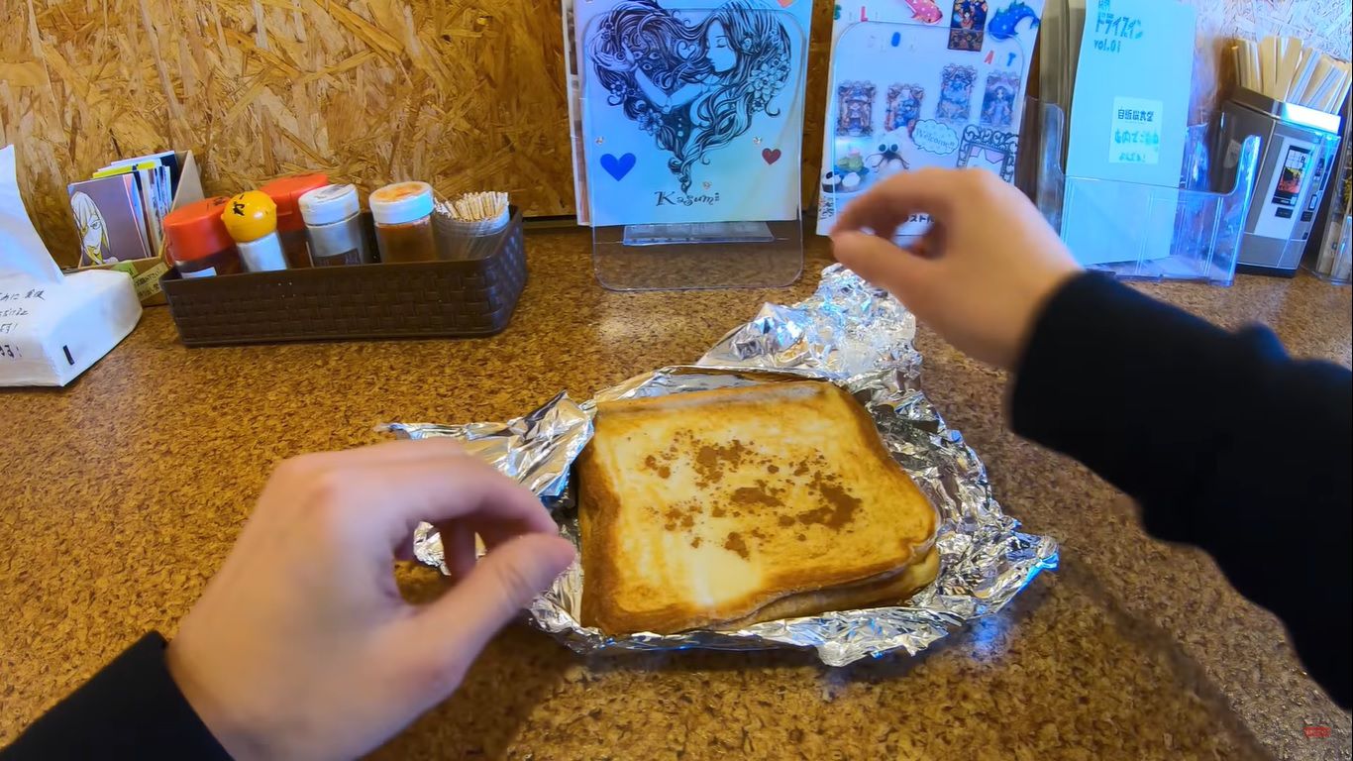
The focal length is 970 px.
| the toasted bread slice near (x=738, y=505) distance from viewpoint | 0.405 metres. |
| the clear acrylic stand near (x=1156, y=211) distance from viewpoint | 0.602 metres. |
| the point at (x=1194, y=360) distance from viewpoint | 0.285 metres. |
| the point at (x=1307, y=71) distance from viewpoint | 0.583 metres. |
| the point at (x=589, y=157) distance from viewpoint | 0.589 metres. |
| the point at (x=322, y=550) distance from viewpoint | 0.276 metres. |
